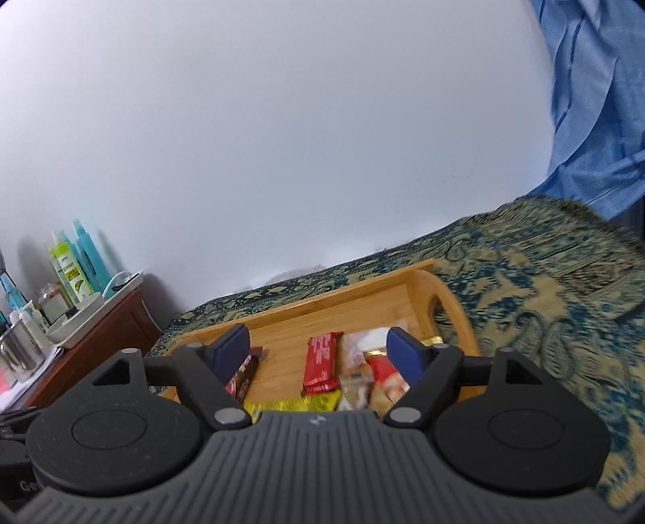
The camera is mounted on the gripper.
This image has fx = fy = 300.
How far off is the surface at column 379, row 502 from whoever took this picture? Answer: ~3.4 cm.
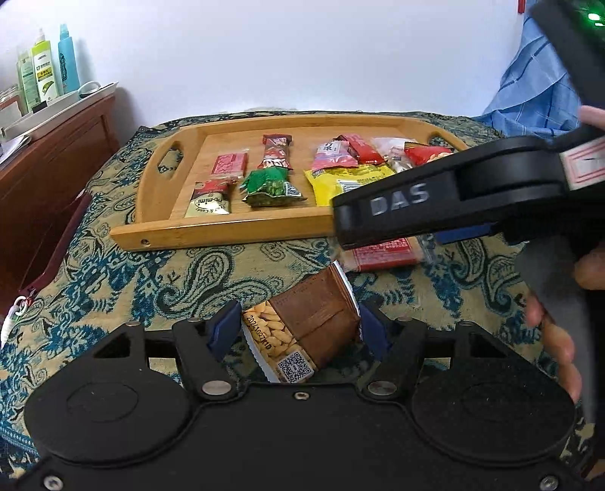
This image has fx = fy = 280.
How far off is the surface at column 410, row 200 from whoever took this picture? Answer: ~8.6 cm.
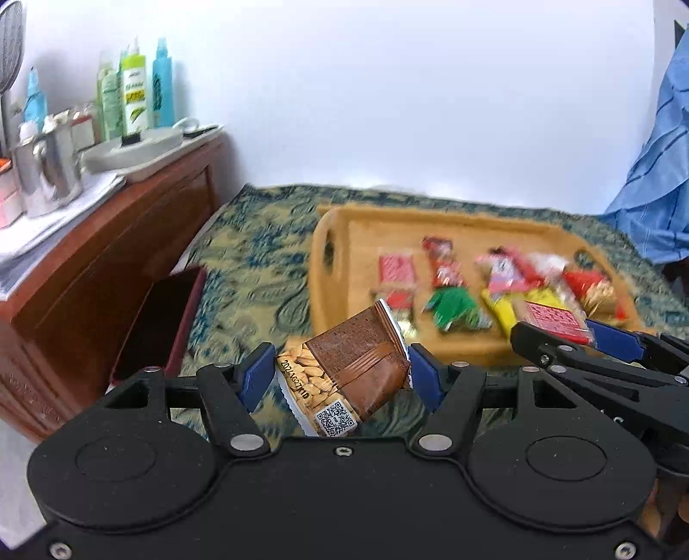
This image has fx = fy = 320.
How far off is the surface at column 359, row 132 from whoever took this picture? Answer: ~57.4 cm.
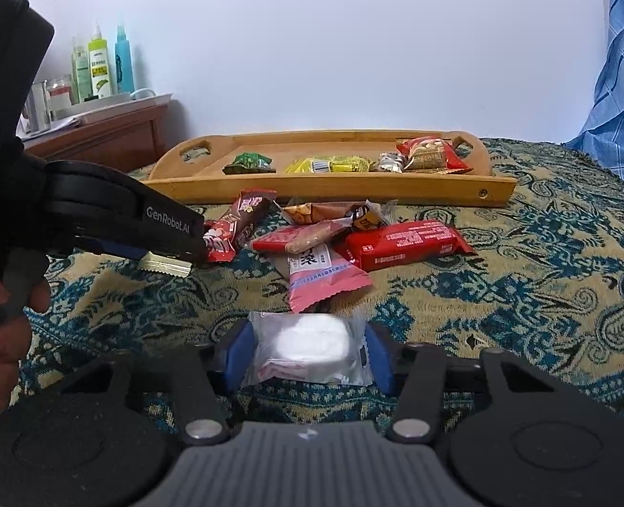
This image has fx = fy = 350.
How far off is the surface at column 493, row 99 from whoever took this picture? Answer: ~63.4 cm.
